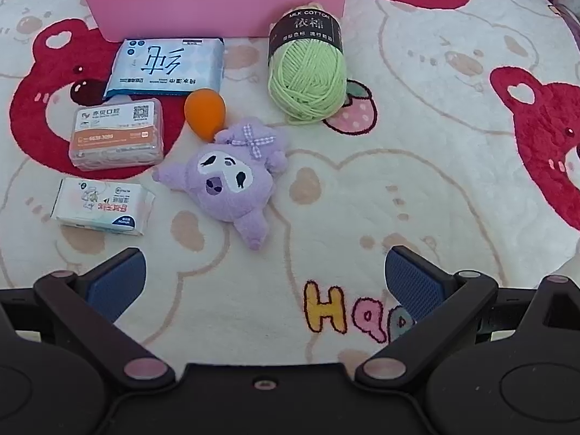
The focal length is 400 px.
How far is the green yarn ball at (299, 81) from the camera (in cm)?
36.4
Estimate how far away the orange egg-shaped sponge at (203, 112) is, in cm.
38.2
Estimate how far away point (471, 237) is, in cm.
32.2
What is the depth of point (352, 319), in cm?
29.2
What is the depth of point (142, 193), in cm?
34.3
